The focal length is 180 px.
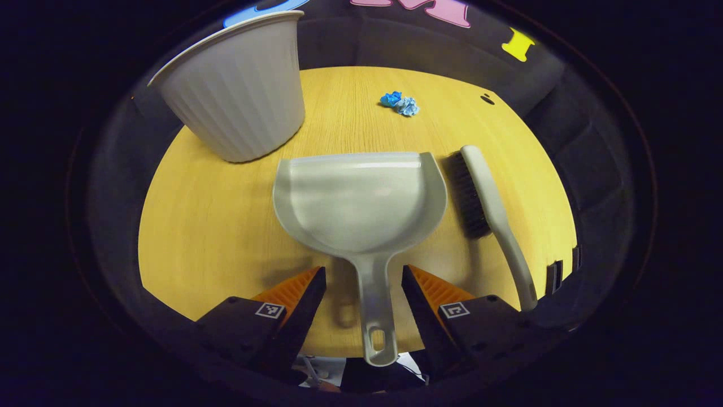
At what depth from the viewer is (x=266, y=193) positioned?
0.674 ft

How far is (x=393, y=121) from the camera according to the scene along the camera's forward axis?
25.6 cm

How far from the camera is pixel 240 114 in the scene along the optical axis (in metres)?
0.133

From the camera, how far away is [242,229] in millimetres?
189

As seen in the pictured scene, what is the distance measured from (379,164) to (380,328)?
0.183 metres

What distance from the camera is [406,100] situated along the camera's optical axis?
0.243m

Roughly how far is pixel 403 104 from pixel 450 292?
0.290 meters

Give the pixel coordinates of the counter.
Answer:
(214, 226)

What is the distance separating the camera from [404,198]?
0.643ft

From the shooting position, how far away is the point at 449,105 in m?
0.284

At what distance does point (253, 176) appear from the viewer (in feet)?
0.713

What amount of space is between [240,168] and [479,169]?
0.320 m

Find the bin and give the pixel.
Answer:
[237,85]

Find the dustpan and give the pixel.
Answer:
(359, 200)

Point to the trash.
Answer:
[400, 104]

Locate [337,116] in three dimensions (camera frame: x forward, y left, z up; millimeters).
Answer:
(259, 38, 167)

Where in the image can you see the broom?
[492, 212]

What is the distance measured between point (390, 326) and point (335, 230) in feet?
0.387

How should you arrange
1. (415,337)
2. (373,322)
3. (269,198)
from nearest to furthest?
(373,322) → (415,337) → (269,198)

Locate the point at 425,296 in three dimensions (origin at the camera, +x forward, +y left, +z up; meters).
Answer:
(0.090, -0.038, -0.060)

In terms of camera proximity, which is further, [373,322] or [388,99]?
[388,99]

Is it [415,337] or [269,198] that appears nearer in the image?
[415,337]
